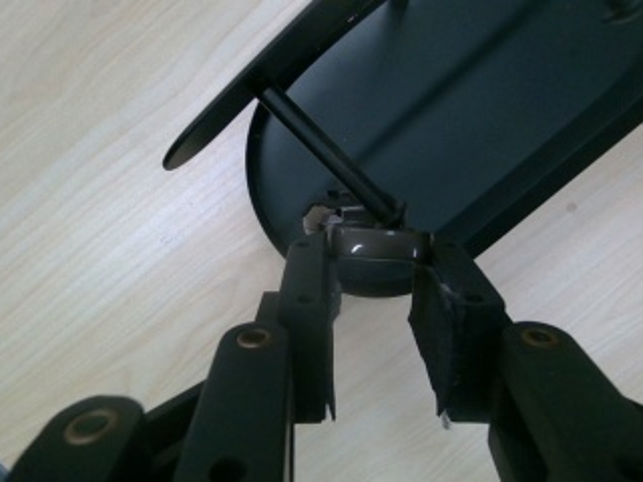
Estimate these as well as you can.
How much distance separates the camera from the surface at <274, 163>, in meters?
Roughly 0.268 m.
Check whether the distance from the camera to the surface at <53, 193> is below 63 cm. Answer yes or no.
yes
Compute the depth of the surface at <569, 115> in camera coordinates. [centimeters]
The surface at <569, 115> sits about 26.4 cm away.
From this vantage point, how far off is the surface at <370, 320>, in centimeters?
It's about 28.7 cm away.
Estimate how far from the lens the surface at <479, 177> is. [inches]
It's 10.7 in away.
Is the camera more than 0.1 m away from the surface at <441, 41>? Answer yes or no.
yes
